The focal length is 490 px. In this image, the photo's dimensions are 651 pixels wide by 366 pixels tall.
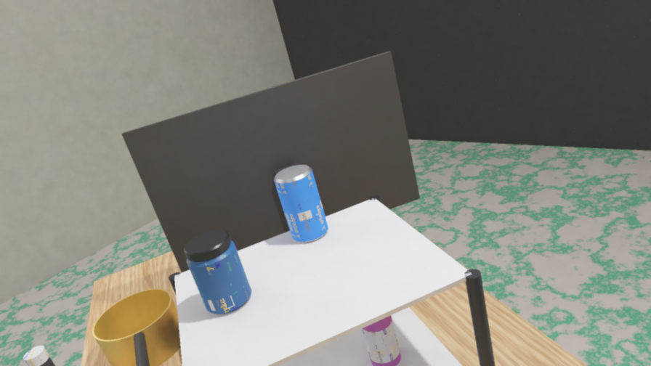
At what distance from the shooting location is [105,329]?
3.543 feet

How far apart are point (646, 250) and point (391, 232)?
6.698 ft

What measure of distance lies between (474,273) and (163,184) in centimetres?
68.1

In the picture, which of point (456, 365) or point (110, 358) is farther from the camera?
point (110, 358)

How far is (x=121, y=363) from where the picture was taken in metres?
1.002

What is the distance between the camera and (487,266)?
247.1cm

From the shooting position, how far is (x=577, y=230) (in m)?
2.559

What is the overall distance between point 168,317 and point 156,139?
0.375m

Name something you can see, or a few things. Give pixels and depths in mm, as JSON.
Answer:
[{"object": "can", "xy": [301, 203], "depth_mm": 810}, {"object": "jar", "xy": [217, 271], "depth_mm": 679}, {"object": "monitor", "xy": [268, 137], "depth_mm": 1071}, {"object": "pot", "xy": [134, 320], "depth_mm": 1140}]

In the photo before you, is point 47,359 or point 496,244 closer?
point 47,359

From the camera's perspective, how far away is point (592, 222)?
2.590 metres

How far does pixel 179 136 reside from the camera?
3.352ft

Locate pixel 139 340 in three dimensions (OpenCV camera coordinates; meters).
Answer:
(-0.356, 0.302, 0.938)

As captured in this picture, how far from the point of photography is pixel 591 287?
2.152 metres

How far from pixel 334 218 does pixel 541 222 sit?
216.5cm

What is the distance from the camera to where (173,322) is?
104.6 cm

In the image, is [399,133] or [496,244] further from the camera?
[496,244]

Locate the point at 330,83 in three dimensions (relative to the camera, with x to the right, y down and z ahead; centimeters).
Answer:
(1.2, -21.6, 106.8)
